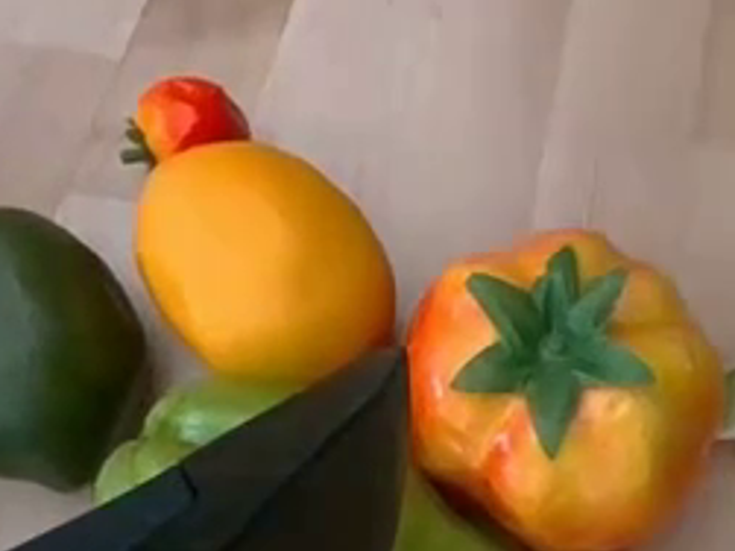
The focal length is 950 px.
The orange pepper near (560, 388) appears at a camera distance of 21.0 cm.
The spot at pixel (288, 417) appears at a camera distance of 8.9 cm.
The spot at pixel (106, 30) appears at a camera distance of 33.5 cm.
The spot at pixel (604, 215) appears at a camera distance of 29.1 cm.
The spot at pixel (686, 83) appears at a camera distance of 30.4 cm.
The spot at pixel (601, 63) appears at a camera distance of 31.1 cm.
